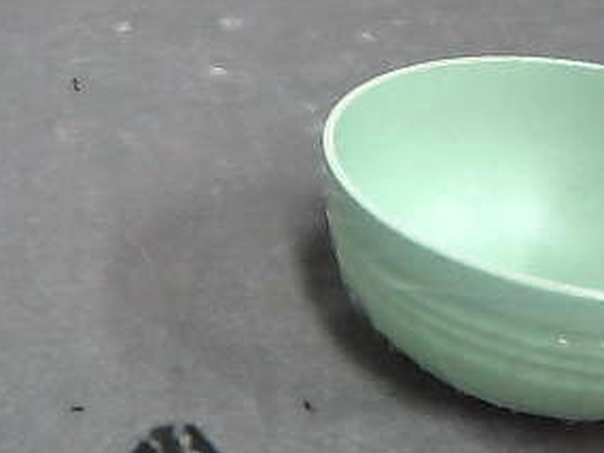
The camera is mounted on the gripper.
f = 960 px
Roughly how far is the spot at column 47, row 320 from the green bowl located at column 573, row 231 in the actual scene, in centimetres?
About 19.6 cm
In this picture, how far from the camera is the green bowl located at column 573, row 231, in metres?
About 0.372 m
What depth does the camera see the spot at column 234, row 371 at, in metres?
About 0.323 m
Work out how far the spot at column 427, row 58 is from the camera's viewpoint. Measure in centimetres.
About 56.5 cm
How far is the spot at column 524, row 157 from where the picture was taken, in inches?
About 14.8 in
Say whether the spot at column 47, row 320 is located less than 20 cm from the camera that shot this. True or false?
False
